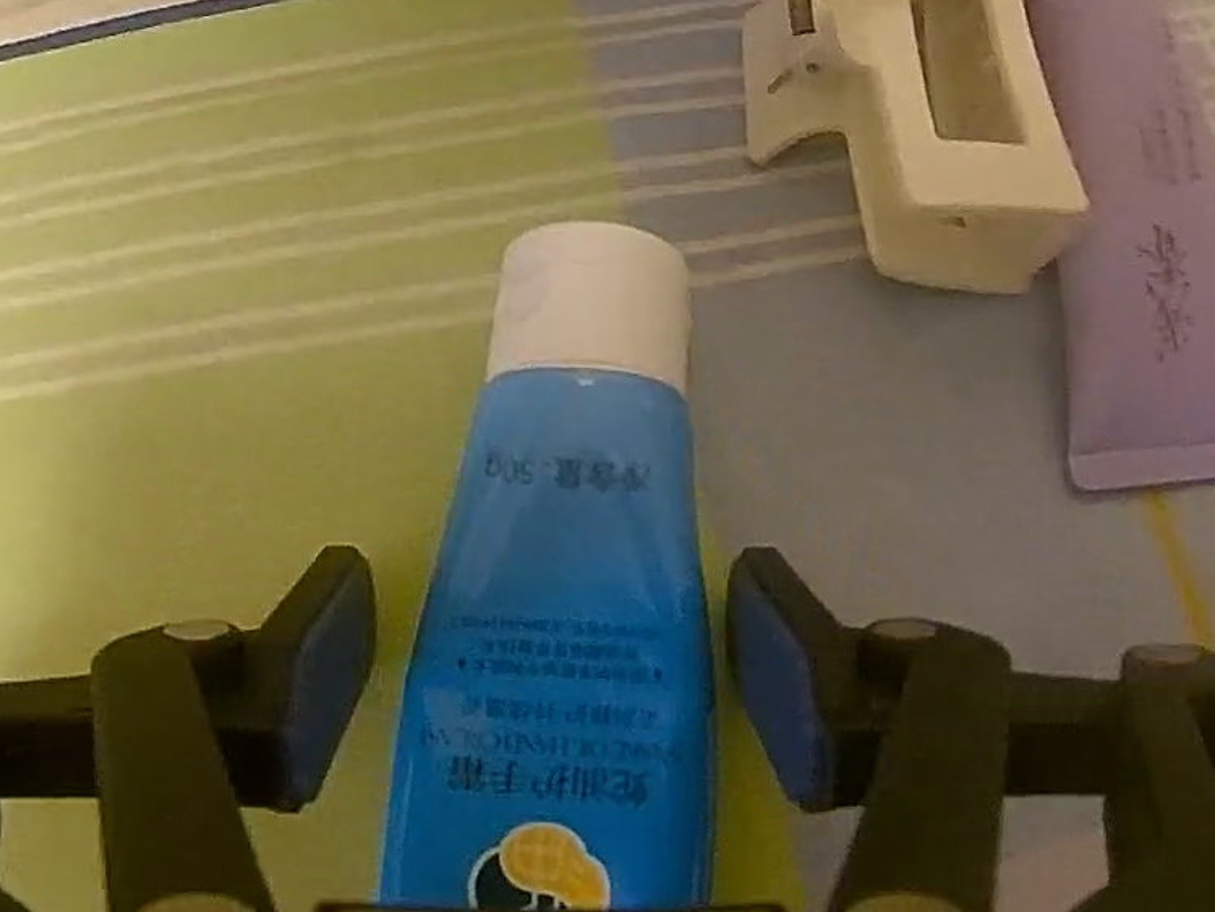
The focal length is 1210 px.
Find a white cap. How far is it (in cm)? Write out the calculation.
Pixel: (588, 290)
Edge pixels: (498, 297), (689, 310)
Apparent size = sqrt((689 - 498)^2 + (310 - 297)^2) = 191 px
Physical size ≈ 2.6 cm
Depth = focal length * physical size / apparent size = 1210 * 2.6 / 191 = 16.5 cm
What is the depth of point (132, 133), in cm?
20.9
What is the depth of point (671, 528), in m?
0.144
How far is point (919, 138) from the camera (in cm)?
17.6
